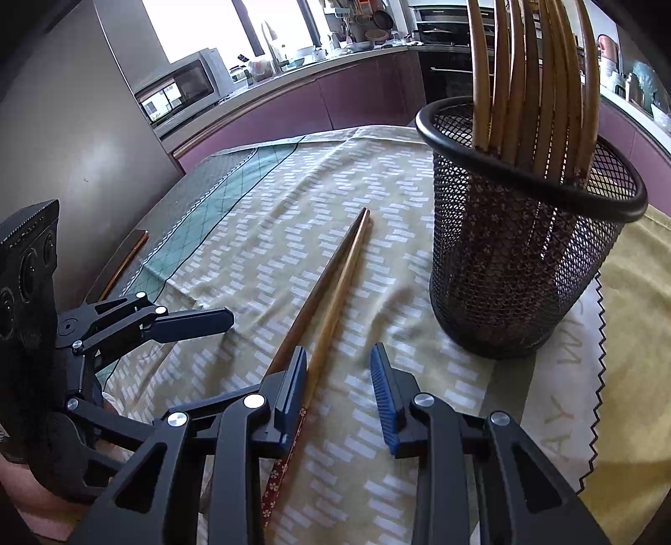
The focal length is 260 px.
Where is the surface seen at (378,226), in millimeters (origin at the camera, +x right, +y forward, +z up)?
(30, 183, 47)

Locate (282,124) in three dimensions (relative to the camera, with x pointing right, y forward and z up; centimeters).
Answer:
(-20.6, 80.3, 62.1)

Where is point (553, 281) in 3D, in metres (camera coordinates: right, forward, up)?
(0.070, 0.061, 0.003)

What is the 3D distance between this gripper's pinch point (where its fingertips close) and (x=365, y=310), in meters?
0.033

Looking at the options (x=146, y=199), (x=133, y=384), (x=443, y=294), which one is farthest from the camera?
(x=146, y=199)

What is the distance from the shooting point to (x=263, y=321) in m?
0.160

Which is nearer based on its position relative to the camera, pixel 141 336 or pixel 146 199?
pixel 141 336

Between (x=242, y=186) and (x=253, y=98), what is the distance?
655 millimetres

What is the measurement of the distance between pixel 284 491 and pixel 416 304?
0.123 m

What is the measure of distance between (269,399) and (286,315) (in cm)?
7.9

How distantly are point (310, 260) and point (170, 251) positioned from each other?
19.0 cm

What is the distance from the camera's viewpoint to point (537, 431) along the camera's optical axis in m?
0.079

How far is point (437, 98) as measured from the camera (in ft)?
5.415

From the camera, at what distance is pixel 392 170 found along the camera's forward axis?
0.224 metres

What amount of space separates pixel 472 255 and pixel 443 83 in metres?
2.379

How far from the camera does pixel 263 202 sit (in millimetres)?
247

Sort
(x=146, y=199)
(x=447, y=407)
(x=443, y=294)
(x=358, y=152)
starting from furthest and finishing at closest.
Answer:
(x=146, y=199), (x=358, y=152), (x=443, y=294), (x=447, y=407)

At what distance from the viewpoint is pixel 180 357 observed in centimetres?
15.9

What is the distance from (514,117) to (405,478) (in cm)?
16.6

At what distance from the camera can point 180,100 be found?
0.593m

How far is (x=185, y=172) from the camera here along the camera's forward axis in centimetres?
57.9

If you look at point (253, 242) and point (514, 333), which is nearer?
point (514, 333)

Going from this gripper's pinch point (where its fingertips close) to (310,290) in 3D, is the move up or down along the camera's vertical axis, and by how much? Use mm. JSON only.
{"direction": "up", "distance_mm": 36}

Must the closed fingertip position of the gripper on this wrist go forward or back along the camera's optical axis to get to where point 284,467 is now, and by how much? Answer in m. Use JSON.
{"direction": "back", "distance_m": 0.026}

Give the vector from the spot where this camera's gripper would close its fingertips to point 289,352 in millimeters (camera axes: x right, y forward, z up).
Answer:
(-28, 11, 1)

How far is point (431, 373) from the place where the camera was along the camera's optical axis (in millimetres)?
115

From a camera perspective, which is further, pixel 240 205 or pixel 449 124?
pixel 240 205
